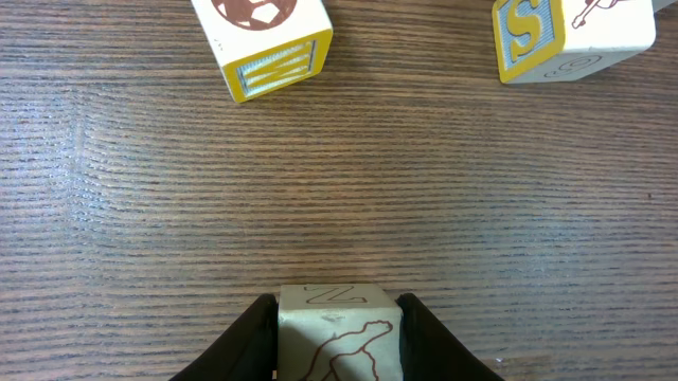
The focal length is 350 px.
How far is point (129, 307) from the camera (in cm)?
10.2
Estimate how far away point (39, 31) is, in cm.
10.2
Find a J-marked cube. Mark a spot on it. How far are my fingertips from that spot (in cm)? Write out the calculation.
Where the fingertips would meet: at (336, 312), depth ≈ 9.5 cm
J-marked cube: at (337, 318), depth ≈ 8.3 cm
Forward = object depth - fingertip depth = 8.3 - 9.5 = -1.2 cm
Right of the fingertips ≈ 0.0 cm
Down from the fingertips ≈ -0.3 cm
Straight-line distance = √(forward² + right² + down²) = √((-1.2)² + 0.0² + (-0.3)²) = 1.2 cm
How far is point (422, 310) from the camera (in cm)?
8.1
